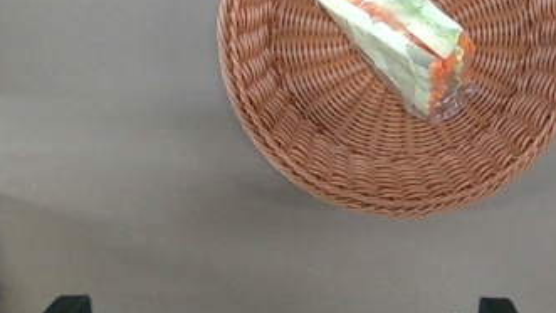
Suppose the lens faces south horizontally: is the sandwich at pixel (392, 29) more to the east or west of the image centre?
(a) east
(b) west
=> b
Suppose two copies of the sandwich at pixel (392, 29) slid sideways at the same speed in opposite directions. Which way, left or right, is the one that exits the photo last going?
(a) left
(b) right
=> a
